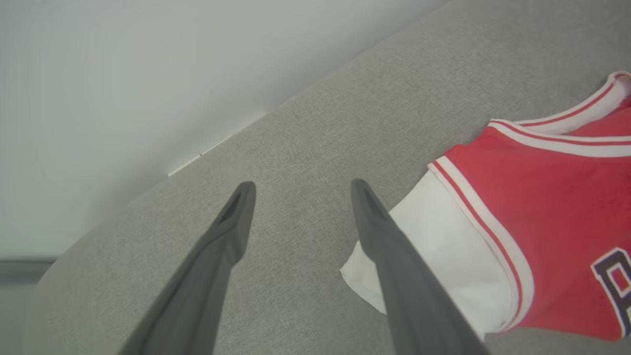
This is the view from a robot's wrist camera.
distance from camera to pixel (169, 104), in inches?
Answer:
15.9 inches
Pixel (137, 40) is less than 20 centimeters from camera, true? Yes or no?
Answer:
no
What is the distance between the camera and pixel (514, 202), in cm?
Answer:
19.0 centimeters
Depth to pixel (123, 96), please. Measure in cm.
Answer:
35.8 centimeters
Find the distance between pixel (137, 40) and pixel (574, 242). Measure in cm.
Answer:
50.1 centimeters
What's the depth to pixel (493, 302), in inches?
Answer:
6.5 inches
